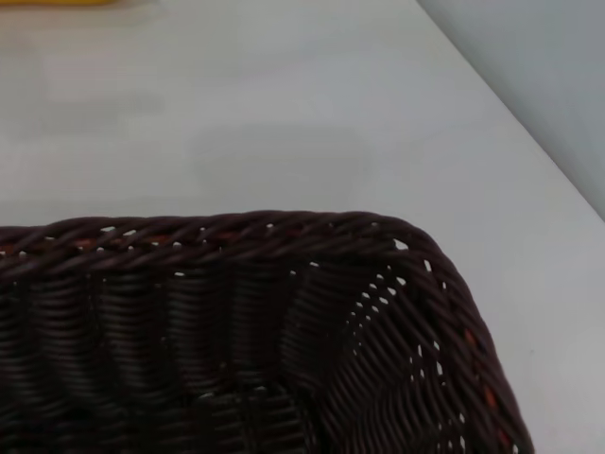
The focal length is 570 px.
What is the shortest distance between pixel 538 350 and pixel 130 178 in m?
0.218

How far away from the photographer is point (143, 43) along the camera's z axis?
33.3 centimetres

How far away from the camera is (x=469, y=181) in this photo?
1.073 ft

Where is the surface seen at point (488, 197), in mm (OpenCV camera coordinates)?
(101, -18, 324)

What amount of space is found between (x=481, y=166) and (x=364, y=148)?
0.231 ft

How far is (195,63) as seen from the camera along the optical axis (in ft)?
1.091

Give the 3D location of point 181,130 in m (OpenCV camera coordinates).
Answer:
(-0.068, -0.053, 0.307)

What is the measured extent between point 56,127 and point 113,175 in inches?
1.61

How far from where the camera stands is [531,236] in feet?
1.038

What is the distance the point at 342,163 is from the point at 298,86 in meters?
0.058

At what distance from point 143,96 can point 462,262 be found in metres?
0.193

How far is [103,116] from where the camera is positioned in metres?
0.302

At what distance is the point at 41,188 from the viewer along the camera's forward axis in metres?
0.273

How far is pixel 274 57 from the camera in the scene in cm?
34.6

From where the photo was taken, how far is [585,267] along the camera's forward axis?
1.028 ft

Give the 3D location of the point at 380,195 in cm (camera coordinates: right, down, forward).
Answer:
(3.9, -1.8, 30.9)

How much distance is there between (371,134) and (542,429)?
175 millimetres

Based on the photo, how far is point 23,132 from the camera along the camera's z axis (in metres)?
0.287
